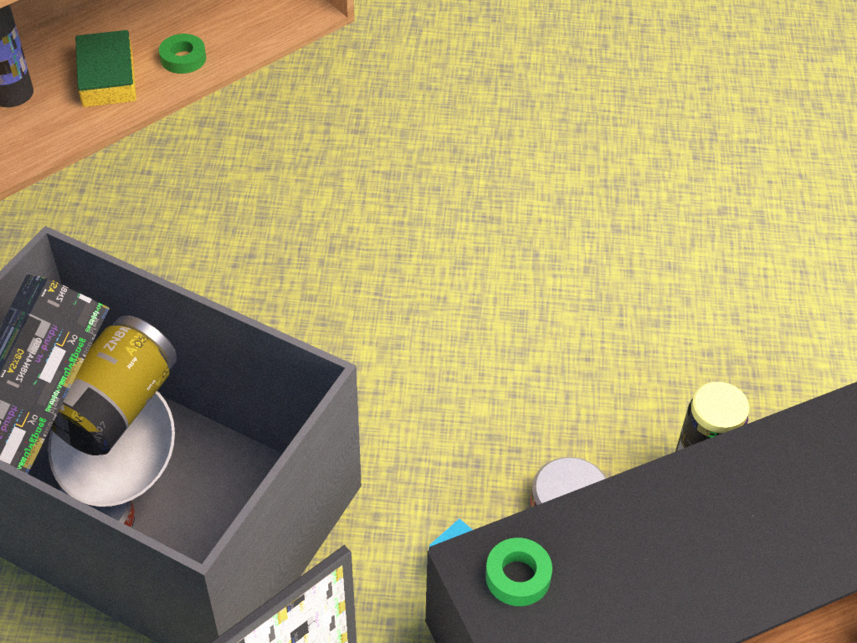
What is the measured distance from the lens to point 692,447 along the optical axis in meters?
1.34

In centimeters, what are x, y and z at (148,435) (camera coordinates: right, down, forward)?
(-30.0, 12.3, 143.4)

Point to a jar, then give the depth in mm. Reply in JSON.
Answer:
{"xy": [114, 385], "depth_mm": 1322}

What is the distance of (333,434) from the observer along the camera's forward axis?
132.0 cm

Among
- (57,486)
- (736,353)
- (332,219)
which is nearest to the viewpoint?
(57,486)

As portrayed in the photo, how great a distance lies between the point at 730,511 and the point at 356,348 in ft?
1.66

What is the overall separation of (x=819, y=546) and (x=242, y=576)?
546mm

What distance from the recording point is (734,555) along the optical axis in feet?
4.14

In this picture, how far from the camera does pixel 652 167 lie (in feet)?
5.88

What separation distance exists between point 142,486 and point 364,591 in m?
0.26

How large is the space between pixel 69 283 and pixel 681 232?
76.8 cm

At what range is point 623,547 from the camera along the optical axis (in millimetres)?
1264

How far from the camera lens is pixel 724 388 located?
1.38 meters

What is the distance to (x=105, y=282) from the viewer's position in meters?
1.42

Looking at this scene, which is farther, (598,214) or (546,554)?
(598,214)

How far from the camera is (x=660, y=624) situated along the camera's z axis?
121.4 centimetres

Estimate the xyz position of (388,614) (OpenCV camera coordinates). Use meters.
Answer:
(-0.041, 0.301, 1.376)

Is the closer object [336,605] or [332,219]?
[336,605]
